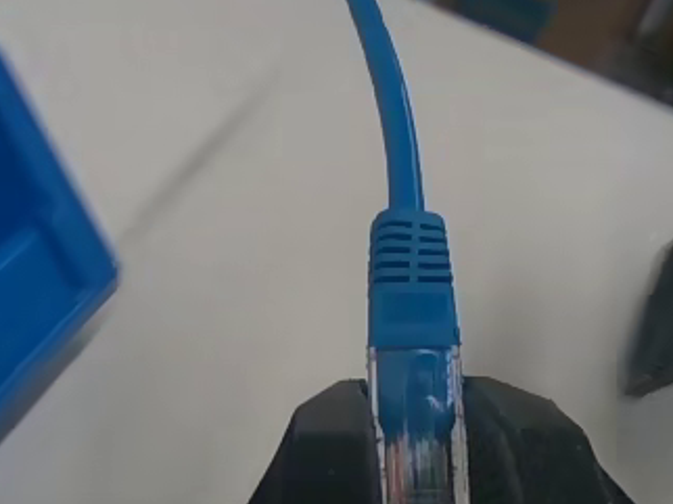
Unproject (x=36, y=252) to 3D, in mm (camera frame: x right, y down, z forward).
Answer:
(-71, 0, 196)

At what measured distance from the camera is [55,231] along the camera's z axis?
20.2 cm

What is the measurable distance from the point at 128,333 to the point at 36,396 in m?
0.035

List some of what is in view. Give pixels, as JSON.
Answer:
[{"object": "blue cable", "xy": [391, 120]}]

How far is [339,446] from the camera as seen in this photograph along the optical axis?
0.078m

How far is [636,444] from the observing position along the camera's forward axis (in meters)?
0.278

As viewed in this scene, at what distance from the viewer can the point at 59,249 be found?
203 millimetres

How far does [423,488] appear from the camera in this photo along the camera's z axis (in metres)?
0.088

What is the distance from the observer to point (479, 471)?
8.1 centimetres

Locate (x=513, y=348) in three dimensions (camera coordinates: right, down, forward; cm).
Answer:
(6.4, 3.5, 29.7)

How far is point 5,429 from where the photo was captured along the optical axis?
20.4 cm

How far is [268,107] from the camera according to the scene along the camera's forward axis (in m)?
0.387
